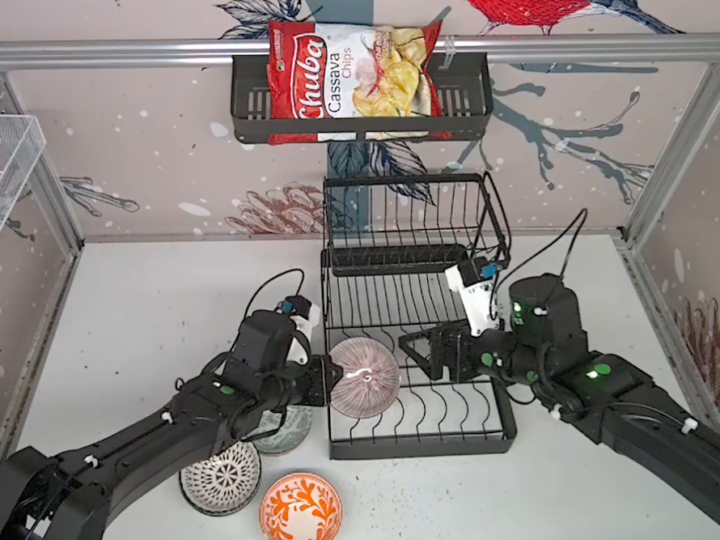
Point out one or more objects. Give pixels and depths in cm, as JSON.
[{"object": "orange floral bowl", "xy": [301, 516], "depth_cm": 86.1}, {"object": "red cassava chips bag", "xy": [316, 71], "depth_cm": 88.3}]
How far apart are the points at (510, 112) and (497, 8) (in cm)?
19.6
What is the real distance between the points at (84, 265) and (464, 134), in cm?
78.6
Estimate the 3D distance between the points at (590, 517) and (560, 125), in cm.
67.6
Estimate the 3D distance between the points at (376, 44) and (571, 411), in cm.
58.4
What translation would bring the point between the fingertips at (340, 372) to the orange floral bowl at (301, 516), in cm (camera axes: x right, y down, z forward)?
-5.8, 20.9, -0.9
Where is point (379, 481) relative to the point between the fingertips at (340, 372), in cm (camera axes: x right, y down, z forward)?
6.0, 17.1, 2.9
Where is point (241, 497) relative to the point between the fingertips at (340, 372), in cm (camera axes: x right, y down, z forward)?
-14.2, 17.2, -3.9
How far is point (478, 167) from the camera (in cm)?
116.6
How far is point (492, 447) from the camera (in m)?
0.911
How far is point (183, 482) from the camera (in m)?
0.817
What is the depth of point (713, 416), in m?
1.019
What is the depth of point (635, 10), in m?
0.929
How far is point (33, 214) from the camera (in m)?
1.156
